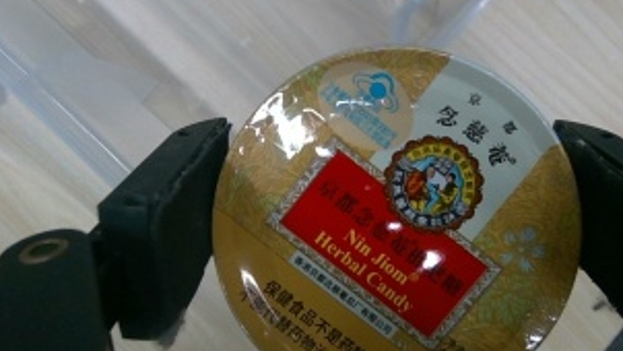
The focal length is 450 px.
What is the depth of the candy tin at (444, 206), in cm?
7.1
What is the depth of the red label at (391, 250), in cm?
7.2
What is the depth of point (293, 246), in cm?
7.2
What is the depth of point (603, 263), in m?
0.075
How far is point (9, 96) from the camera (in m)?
0.251
